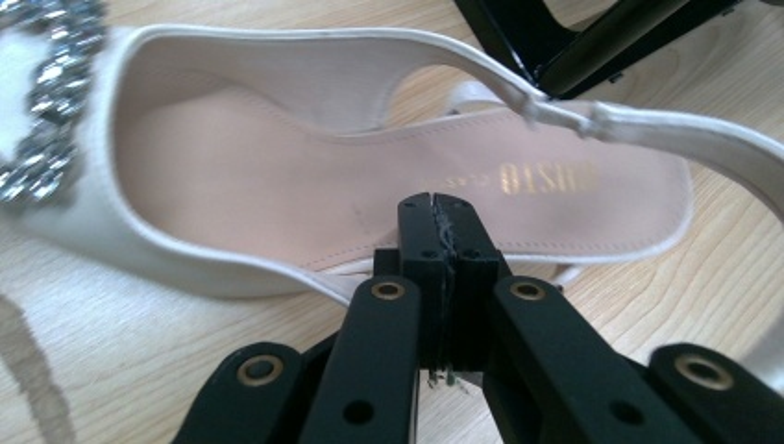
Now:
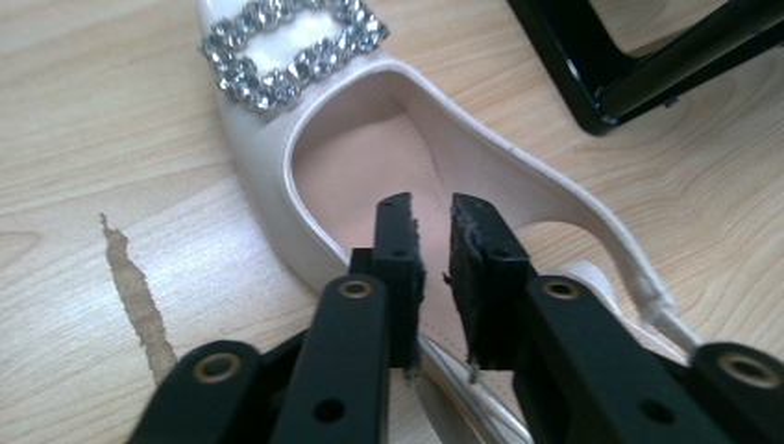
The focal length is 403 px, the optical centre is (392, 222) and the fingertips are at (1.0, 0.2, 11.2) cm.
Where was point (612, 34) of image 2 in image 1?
[552, 8]
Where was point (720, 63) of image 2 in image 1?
[661, 33]
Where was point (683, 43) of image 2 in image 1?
[615, 14]
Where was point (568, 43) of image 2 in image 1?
[502, 18]
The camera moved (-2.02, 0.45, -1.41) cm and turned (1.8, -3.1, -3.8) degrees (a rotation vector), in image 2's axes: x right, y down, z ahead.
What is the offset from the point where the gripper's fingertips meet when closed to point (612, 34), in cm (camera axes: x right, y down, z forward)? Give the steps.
Match in image 1: (552, 8)
Lens distortion: small
Corrected for the turn = (552, 8) rotated by (-1.8, 3.1, 3.8) degrees = (589, 31)
Shift in x = 589 - 612 = -23 px
Pixels from centre = 589 - 392 = 197 px
Depth = (focal length × move right - pixels from centre × move ahead) / shift = (403 × (-2.02) - 197 × (-1.41)) / (-23) = (-814.06 - (-277.77)) / (-23) = -536.29 / (-23) = 23.3 cm
Right of the camera ≈ 12.9 cm
Down from the camera ≈ -11.0 cm
Offset = (right, down, depth) - fingertips = (12.9, -11.0, 23.3) - (1.0, 0.2, 11.2) = (11.9, -11.2, 12.1) cm
Is that point where the fingertips would close? no
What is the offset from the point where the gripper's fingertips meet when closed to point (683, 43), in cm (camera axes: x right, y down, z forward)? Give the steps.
Match in image 1: (615, 14)
Lens distortion: small
Corrected for the turn = (615, 14) rotated by (-1.8, 3.1, 3.8) degrees = (654, 39)
Shift in x = 654 - 683 = -29 px
Pixels from centre = 654 - 392 = 262 px
Depth = (focal length × move right - pixels from centre × move ahead) / shift = (403 × (-2.02) - 262 × (-1.41)) / (-29) = (-814.06 - (-369.42)) / (-29) = -444.64 / (-29) = 15.3 cm
Right of the camera ≈ 11.2 cm
Down from the camera ≈ -6.9 cm
Offset = (right, down, depth) - fingertips = (11.2, -6.9, 15.3) - (1.0, 0.2, 11.2) = (10.2, -7.1, 4.1) cm
Is that point where the fingertips would close? no
